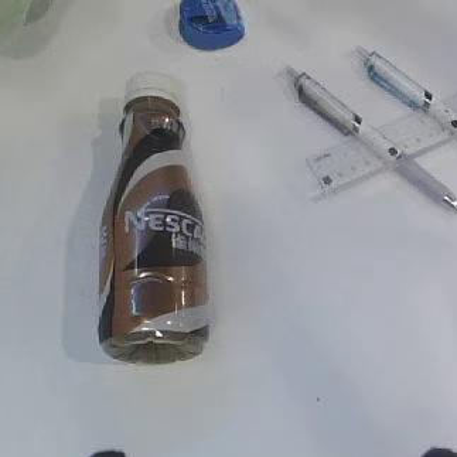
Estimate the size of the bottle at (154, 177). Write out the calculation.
Actual size ≈ 16.6 cm
Edge pixels: (154, 74), (154, 362)
Size in the image = 362 − 74 = 288 px
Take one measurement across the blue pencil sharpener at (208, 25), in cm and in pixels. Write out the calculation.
Actual size ≈ 4.1 cm
Edge pixels: (180, 25), (244, 25)
Size in the image = 244 − 180 = 64 px
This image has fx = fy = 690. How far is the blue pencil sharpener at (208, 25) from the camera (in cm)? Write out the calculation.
Depth = focal length × actual size ÷ size in the image = 690 × 4.1 ÷ 64 = 44.2 cm
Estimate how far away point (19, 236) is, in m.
0.403
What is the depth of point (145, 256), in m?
0.353
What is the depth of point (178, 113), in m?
0.405
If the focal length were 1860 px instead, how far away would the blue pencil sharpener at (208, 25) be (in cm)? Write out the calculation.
Depth = focal length × actual size ÷ size in the image = 1860 × 4.1 ÷ 64 = 119.2 cm
